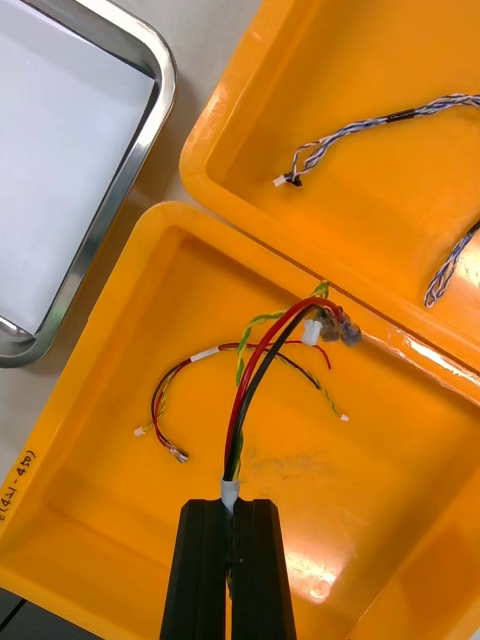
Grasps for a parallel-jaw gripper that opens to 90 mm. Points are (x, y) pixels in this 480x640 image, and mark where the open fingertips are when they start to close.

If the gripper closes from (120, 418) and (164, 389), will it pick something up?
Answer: No

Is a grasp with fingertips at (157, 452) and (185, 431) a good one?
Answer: Yes

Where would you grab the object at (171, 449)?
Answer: [[155, 448], [181, 430]]

